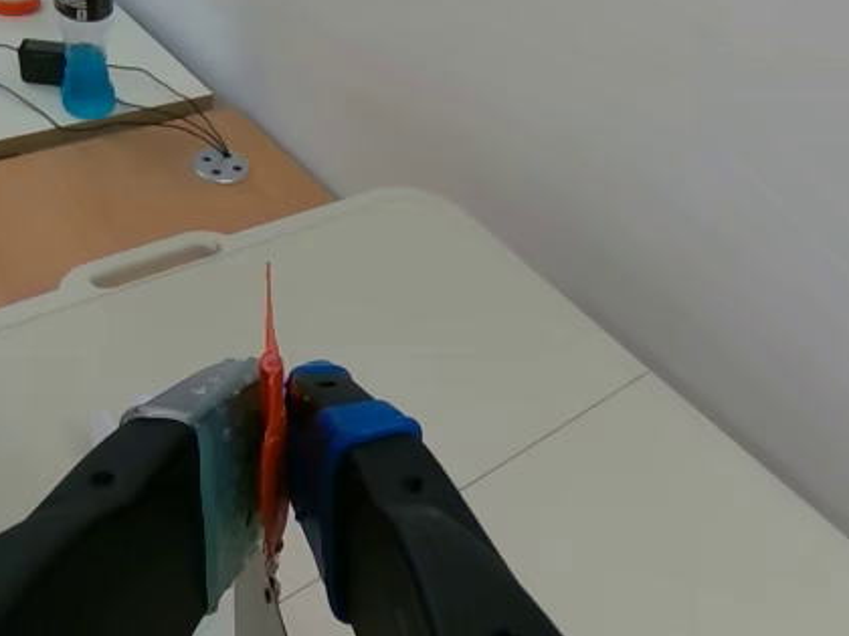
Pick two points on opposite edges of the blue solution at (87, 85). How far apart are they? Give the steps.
Physical size ≈ 9.4 cm
Edges: (87, 45), (87, 118)
Size in the image = 118 - 45 = 73 px
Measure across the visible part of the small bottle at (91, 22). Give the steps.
Physical size ≈ 6.2 cm
Edges: (62, 23), (110, 22)
Size in the image = √((110 - 62)² + (23 - 22)²) = 48 px
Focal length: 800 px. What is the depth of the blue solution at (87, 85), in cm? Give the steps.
Depth = focal length × physical size / size in the image = 800 × 9.4 / 73 = 103.0 cm
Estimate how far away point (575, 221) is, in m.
0.79
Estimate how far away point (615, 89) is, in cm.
69.6
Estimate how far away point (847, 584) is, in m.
0.51
